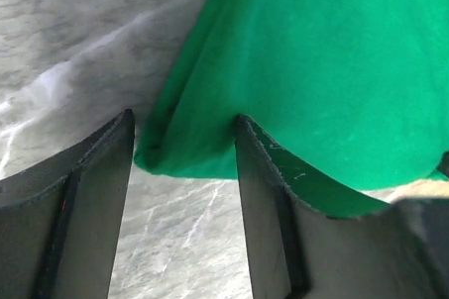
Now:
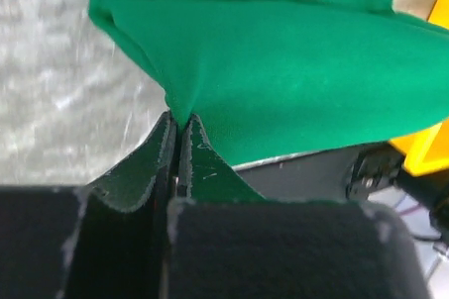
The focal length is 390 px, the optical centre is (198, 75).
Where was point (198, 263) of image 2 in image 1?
on the gripper
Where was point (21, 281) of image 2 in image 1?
on the gripper
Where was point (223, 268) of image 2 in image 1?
on the gripper
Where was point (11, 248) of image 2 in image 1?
on the gripper
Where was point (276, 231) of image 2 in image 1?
on the gripper
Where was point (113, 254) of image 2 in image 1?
on the gripper
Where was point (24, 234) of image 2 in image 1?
on the gripper
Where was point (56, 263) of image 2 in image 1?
on the gripper
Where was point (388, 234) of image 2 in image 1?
on the gripper
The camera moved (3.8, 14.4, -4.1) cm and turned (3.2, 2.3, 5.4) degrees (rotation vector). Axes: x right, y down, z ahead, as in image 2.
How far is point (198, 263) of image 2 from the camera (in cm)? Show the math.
In image 1: it moves with the camera, so can't triangulate
Estimated depth ≈ 3.0 cm
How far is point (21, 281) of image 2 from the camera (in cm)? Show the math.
In image 1: it moves with the camera, so can't triangulate
Estimated depth ≈ 2.9 cm
